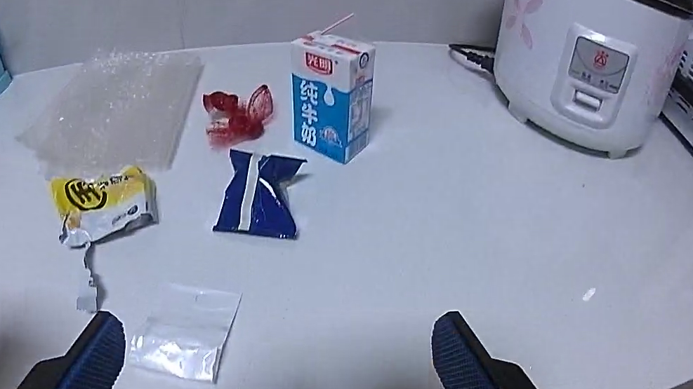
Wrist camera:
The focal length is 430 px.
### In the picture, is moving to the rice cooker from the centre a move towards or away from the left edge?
Away from.

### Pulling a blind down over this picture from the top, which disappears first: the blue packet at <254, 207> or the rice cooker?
The rice cooker.

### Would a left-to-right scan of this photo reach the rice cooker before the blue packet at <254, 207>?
No.

